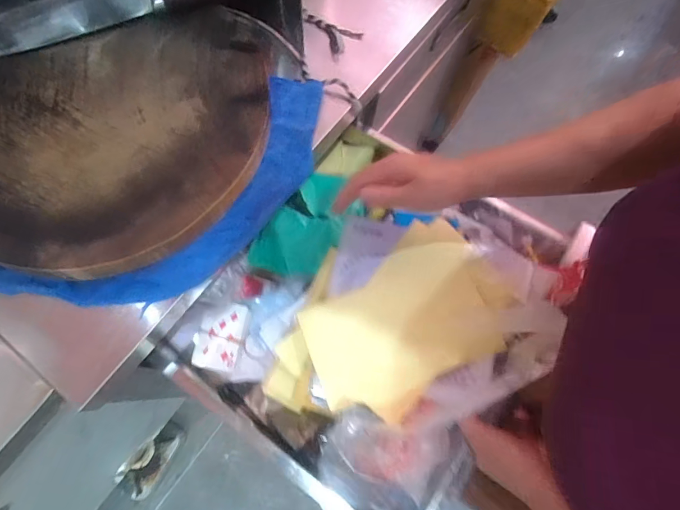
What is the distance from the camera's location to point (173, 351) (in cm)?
53.4

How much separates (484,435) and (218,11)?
1.751ft

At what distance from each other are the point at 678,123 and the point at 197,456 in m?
1.225

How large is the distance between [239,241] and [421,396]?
0.856ft

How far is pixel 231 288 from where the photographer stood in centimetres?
51.1

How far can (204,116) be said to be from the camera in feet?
1.395

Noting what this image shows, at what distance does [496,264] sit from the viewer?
48.5 centimetres

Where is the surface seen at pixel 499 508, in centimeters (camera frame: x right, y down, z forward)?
(18.6, 30.0, 49.6)

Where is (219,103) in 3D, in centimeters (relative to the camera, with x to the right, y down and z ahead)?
(-13.1, -16.5, 43.0)

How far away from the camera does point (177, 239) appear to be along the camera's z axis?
1.267ft

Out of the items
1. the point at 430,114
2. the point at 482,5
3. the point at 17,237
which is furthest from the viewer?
the point at 430,114

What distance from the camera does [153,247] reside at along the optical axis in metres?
0.380

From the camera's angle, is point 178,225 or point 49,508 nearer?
point 178,225

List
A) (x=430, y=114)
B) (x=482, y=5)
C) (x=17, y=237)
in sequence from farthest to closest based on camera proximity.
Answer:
(x=430, y=114) → (x=482, y=5) → (x=17, y=237)

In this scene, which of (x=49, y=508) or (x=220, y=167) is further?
(x=49, y=508)

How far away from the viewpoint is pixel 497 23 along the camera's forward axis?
99.0cm

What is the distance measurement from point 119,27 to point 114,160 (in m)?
0.174

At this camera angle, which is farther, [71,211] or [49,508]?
[49,508]

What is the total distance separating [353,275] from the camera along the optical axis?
1.600ft

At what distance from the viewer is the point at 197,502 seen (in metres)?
1.080

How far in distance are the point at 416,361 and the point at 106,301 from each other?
0.340 metres

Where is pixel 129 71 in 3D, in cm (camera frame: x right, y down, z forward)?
(-23.8, -20.8, 43.7)

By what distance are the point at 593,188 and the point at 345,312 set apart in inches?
10.99
